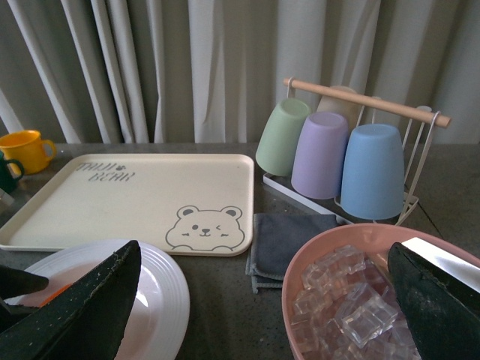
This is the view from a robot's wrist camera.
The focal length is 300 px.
what sideways move puts the gripper in line with the grey cloth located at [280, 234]? No need to be exact.
=> Right 48 millimetres
Along the line the hand is pointing, how far ahead of the fingertips does the white ridged plate located at [157, 322] lie? No need to be exact.
=> 116 millimetres
Work out how far the gripper fingertips are from the cup rack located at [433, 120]. No need to be exact.
=> 348 millimetres
Depth reading at the grey cloth? No need to be exact.
=> 421 millimetres
From the end effector's own viewpoint, up or down to point at the white ridged plate located at [157, 322]?
=> Down
is the white ridged plate located at [157, 322] more right than the gripper fingers
=> No
